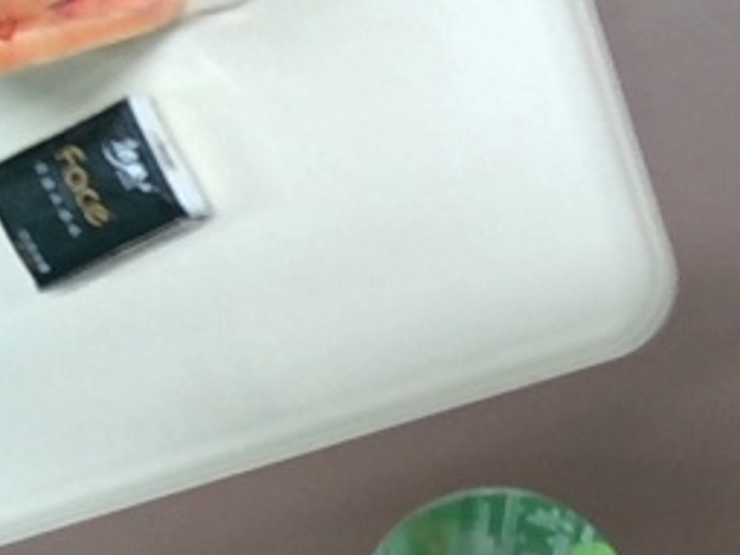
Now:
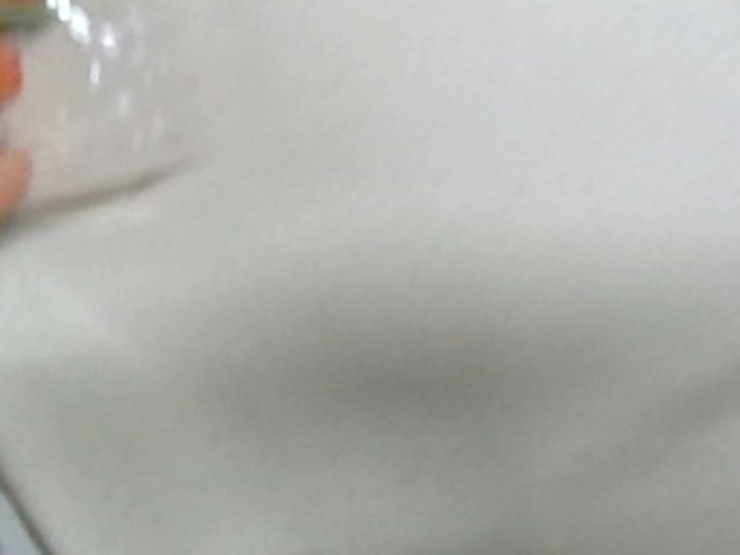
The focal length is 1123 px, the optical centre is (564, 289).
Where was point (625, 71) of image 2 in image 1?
out of view
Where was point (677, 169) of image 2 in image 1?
out of view
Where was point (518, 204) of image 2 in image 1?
[411, 14]
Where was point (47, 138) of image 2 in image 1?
out of view
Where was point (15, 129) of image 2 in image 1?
out of view
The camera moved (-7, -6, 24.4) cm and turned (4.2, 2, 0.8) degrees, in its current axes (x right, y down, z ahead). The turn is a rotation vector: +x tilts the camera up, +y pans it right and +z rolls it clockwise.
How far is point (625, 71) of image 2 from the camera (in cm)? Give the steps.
In image 1: out of view, so can't triangulate
Depth ≈ 20.5 cm
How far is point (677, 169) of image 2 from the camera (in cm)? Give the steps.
In image 1: out of view, so can't triangulate
Depth ≈ 20.7 cm
